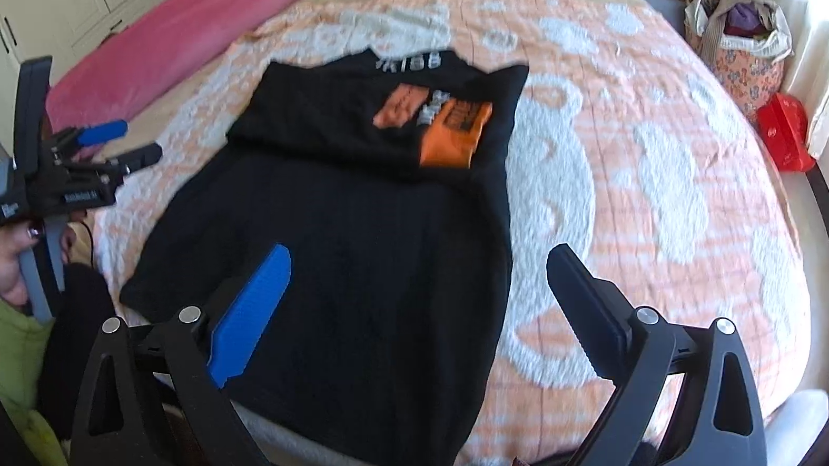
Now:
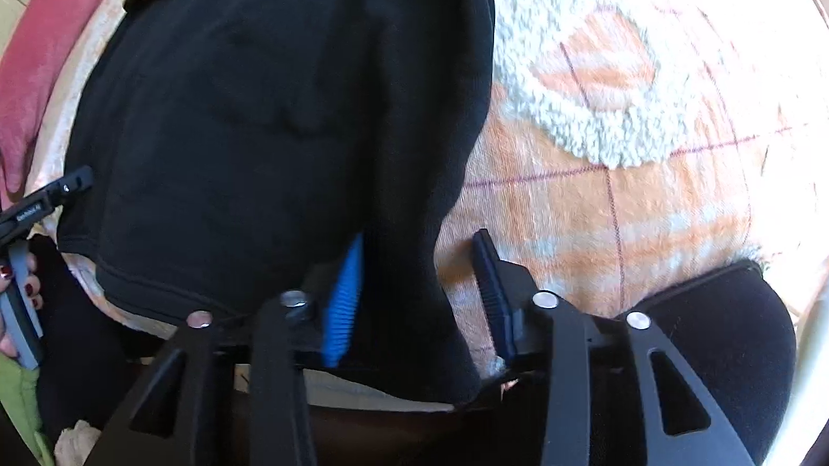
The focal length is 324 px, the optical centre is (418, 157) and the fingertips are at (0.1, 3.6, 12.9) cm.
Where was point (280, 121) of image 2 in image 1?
[368, 325]
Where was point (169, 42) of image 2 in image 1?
[280, 220]
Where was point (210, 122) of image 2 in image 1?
[316, 305]
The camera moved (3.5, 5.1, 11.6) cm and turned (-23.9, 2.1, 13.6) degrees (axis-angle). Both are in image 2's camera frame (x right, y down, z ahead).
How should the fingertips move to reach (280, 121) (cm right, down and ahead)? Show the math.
Same point in image 1: (368, 325)
Lens distortion: large, but it has little effect on this depth
Corrected for the turn = (368, 325) rotated by (23.9, -2.1, -13.6) degrees = (384, 186)
Shift in x = 384 - 280 = 104 px
Pixels from centre = 384 - 418 = -34 px
Depth = (focal length · move right - pixels from centre · move ahead) / shift = (324 · 3.5 - (-34) · 11.6) / 104 = (1134 - (-394.4)) / 104 = 1528.4 / 104 = 14.7 cm
Right of the camera ≈ -6.7 cm
Down from the camera ≈ -1.7 cm
From the fingertips = (right, down, depth) - fingertips = (-6.7, -1.7, 14.7) - (0.1, 3.6, 12.9) = (-6.8, -5.3, 1.8) cm
Between the fingers? no
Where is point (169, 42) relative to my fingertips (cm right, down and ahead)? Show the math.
Same point in image 1: (280, 220)
Lens distortion: too large to triangulate
Estimated depth ≈ 16.5 cm
Right of the camera ≈ -17.3 cm
Down from the camera ≈ -8.0 cm
From the fingertips = (right, down, depth) - fingertips = (-17.3, -8.0, 16.5) - (0.1, 3.6, 12.9) = (-17.4, -11.6, 3.6) cm
Between the fingers? no
